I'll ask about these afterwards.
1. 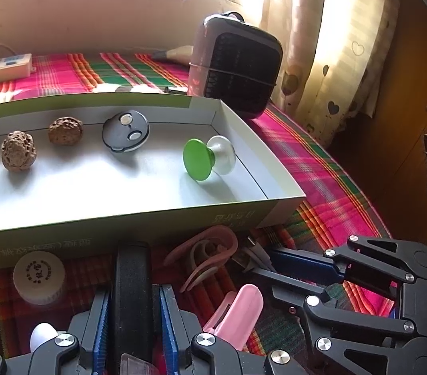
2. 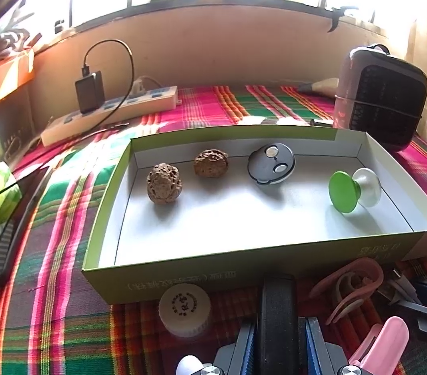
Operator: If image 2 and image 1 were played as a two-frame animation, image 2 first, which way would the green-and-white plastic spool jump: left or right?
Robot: left
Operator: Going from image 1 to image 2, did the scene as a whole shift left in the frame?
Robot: no
